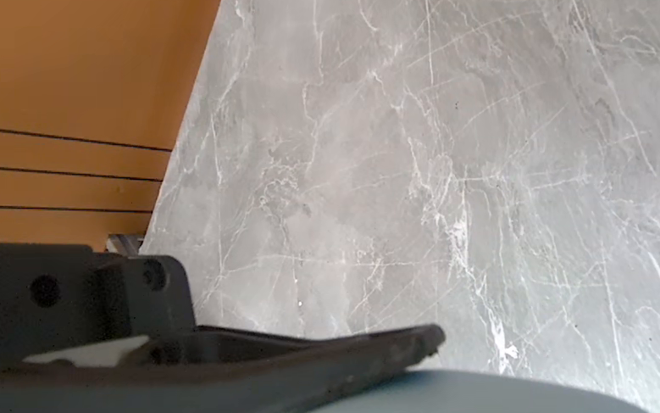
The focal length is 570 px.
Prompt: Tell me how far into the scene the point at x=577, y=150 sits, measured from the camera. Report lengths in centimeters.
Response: 27.2 centimeters

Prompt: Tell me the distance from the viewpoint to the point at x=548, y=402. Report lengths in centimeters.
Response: 8.5 centimeters

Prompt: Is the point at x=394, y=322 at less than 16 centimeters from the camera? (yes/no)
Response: No

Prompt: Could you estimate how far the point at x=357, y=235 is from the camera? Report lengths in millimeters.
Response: 396 millimeters

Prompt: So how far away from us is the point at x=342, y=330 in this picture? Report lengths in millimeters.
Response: 403 millimeters

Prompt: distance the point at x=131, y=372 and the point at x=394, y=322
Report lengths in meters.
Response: 0.279 meters

